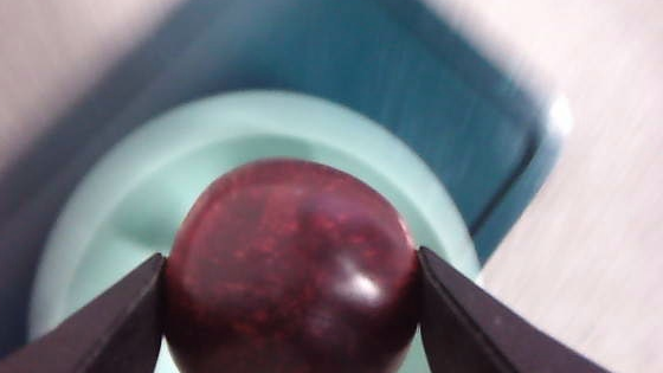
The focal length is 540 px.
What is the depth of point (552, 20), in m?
0.254
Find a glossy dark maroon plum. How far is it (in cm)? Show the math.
Pixel: (293, 277)
Edges: (168, 263), (417, 315)
Span in pixels = sqrt((417 - 168)^2 + (315 - 263)^2) = 254 px
True span: about 5.1 cm
Depth = focal length * true span / span in pixels = 540 * 5.1 / 254 = 10.8 cm
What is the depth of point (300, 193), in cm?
11.0
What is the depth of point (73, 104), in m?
0.218
